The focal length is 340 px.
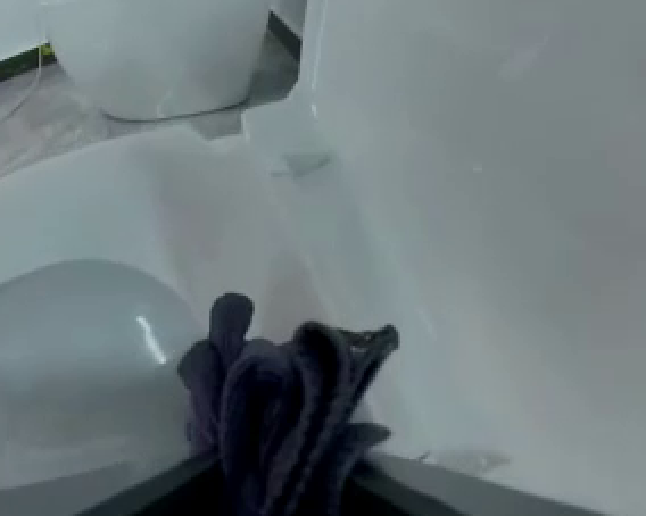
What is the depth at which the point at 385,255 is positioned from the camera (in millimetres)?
196

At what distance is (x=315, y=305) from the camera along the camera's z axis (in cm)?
17.7

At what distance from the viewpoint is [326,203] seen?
8.29 inches

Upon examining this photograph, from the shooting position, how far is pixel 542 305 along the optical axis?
12.0 cm

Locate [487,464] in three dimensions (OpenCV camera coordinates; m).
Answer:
(0.080, 0.095, 0.141)

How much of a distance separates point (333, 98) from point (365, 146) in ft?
0.153

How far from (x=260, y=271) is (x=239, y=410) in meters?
0.104

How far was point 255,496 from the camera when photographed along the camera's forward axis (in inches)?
3.10

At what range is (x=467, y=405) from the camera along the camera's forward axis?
0.154 metres

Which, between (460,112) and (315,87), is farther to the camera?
(315,87)

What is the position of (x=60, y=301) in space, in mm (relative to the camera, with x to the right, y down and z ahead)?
(-209, 33, 225)

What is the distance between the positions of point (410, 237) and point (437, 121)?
59 mm

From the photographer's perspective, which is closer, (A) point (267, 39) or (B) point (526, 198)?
(B) point (526, 198)

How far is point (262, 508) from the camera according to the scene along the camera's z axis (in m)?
0.077

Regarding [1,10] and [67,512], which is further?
[1,10]

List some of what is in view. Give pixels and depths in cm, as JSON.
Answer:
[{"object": "crumpled dark cloth", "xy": [285, 421], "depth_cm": 8.4}]

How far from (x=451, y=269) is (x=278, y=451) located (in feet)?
0.377

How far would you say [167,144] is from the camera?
0.216 meters
